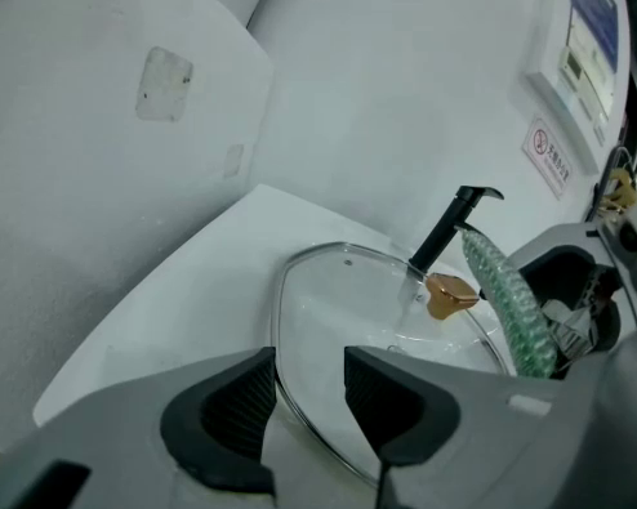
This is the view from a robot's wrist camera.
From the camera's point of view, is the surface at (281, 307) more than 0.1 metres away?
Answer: yes
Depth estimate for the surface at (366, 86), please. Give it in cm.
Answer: 29.3 centimetres
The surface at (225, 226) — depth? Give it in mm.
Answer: 212 millimetres
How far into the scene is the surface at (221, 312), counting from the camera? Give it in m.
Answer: 0.131 metres
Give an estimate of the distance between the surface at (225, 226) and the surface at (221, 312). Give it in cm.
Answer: 11.8 centimetres
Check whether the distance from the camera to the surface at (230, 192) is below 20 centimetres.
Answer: no
